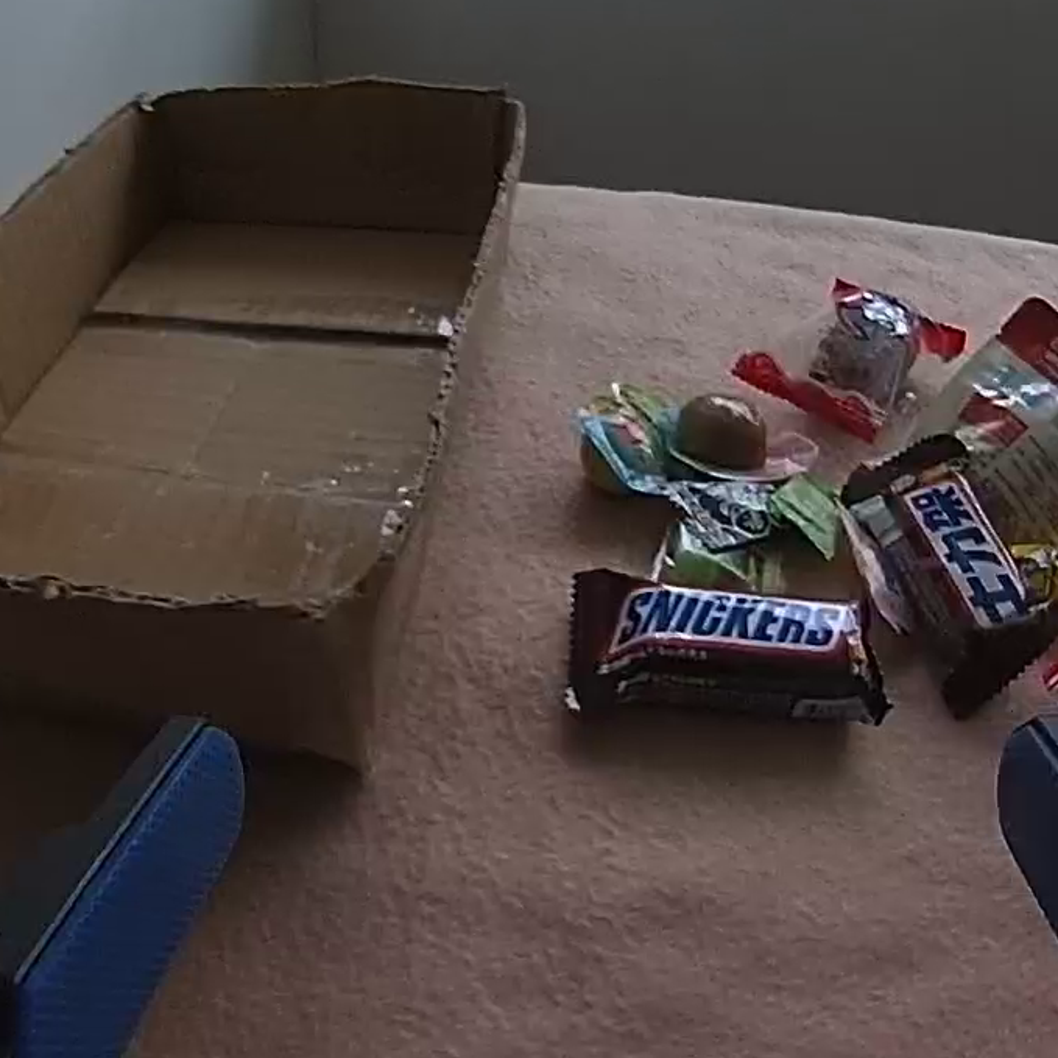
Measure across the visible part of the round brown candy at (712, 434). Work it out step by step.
Actual size ≈ 3.0 cm
Edges: (670, 434), (767, 434)
Size in the image = 767 − 670 = 97 px
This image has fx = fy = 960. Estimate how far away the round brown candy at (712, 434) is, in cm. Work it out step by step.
Distance = focal length × actual size / size in the image = 960 × 3.0 / 97 = 29.7 cm
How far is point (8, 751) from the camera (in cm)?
19.4
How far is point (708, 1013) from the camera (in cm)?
17.2
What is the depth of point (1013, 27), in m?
0.767
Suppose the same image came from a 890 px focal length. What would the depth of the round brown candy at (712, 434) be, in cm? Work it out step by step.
Distance = focal length × actual size / size in the image = 890 × 3.0 / 97 = 27.5 cm
